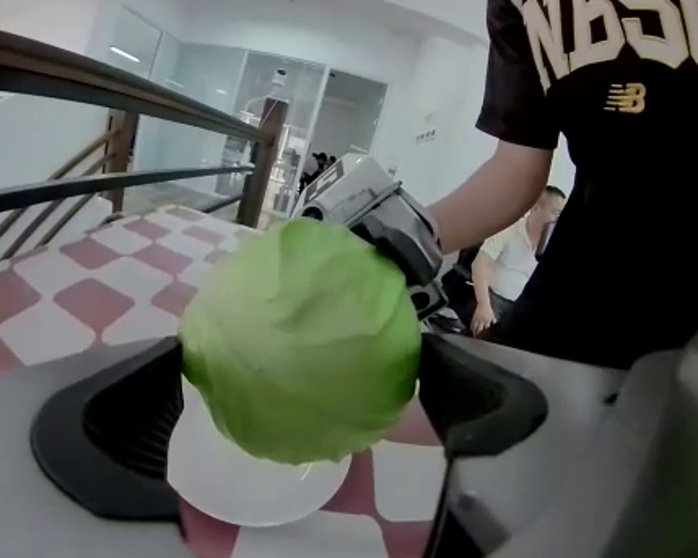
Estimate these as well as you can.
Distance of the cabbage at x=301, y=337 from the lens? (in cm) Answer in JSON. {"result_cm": 6.9}
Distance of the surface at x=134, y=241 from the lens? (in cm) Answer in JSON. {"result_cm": 30.6}
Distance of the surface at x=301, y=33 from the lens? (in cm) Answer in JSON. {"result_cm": 231.6}
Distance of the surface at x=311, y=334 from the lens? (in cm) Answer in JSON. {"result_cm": 6.9}
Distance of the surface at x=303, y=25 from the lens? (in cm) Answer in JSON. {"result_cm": 224.5}
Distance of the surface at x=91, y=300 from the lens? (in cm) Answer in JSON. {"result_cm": 18.5}
